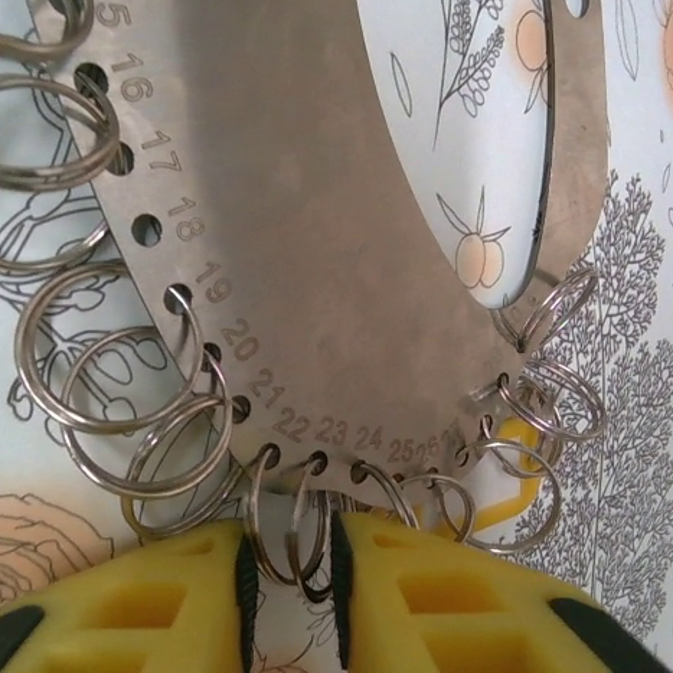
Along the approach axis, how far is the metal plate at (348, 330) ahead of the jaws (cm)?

1.7cm

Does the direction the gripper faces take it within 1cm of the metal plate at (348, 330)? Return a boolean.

false

